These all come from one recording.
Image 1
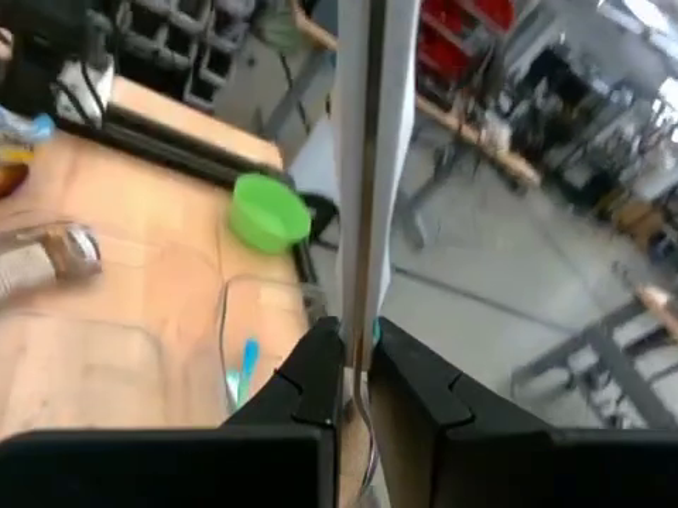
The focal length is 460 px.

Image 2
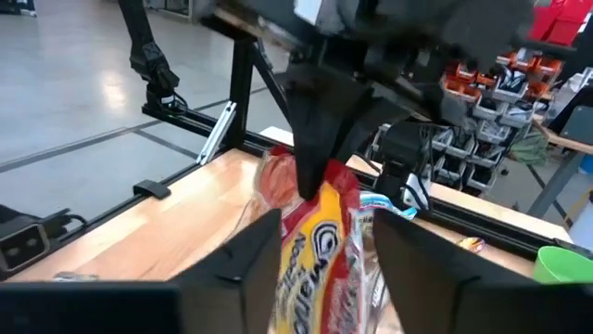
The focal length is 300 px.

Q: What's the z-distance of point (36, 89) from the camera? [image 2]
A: ~271.9 cm
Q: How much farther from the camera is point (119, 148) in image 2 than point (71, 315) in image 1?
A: 177.0 cm
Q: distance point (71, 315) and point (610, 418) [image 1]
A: ~264.5 cm
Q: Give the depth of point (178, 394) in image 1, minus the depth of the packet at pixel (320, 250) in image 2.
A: 26.6 cm
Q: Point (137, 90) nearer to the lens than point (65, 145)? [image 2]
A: nope
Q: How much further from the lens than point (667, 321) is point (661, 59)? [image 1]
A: ~274.8 cm
